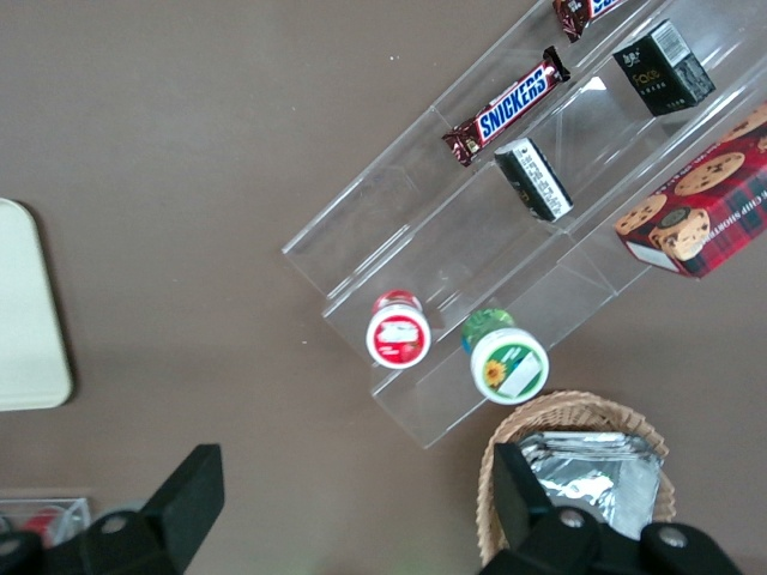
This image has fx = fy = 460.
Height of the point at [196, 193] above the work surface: 0.0 cm
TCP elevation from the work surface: 41.1 cm
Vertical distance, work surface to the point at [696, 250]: 23.3 cm
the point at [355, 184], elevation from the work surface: 0.0 cm
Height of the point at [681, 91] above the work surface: 14.1 cm
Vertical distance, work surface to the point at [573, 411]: 4.2 cm
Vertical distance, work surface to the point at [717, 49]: 6.1 cm
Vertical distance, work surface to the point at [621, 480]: 6.5 cm
